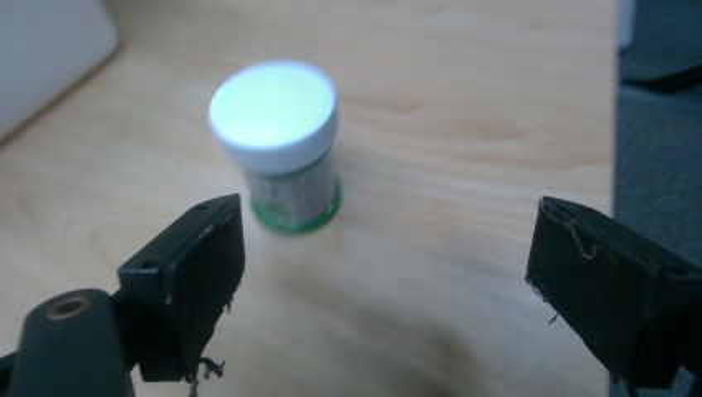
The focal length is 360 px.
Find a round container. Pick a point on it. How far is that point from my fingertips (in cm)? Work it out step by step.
Where the fingertips would meet: pixel (378, 219), depth ≈ 11.2 cm
Round container: pixel (274, 121), depth ≈ 11.1 cm
Forward = object depth - fingertip depth = 11.1 - 11.2 = -0.1 cm
Right of the fingertips ≈ -3.2 cm
Down from the fingertips ≈ -3.0 cm
Straight-line distance = sqrt(forward^2 + right^2 + down^2) = sqrt((-0.1)^2 + (-3.2)^2 + (-3.0)^2) = 4.4 cm
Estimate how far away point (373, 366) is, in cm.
11.9
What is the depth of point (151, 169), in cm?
17.0
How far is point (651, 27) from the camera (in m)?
1.31
